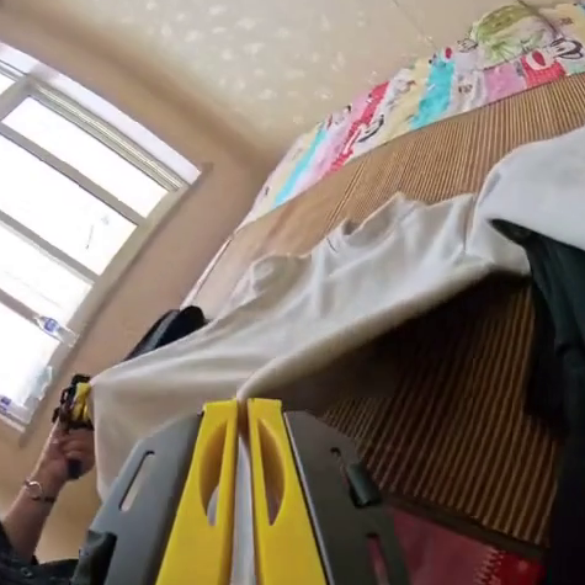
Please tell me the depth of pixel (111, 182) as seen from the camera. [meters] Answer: ~2.309m
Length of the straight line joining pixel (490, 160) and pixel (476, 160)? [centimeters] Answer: ~4.6cm
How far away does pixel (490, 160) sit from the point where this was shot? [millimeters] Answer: ~660mm
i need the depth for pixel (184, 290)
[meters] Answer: ~2.176m
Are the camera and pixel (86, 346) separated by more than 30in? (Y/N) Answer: Y
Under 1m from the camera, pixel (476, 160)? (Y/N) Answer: Y
